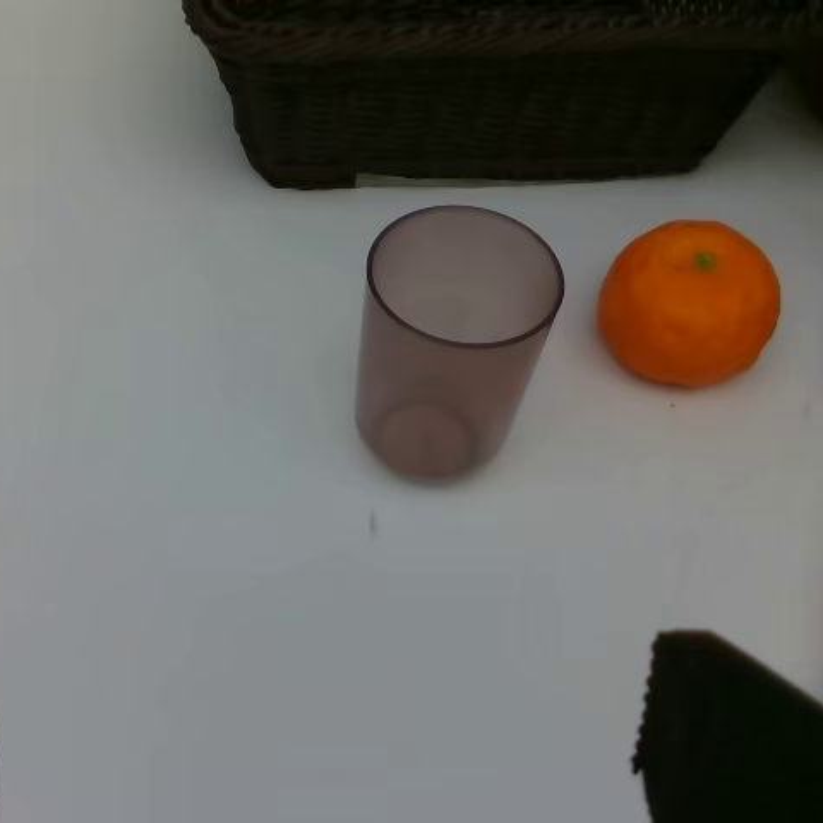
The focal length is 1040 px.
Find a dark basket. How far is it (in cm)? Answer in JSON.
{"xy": [484, 103], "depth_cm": 48.1}
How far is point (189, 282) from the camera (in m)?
0.494
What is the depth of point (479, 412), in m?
0.386
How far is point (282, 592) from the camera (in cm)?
40.3
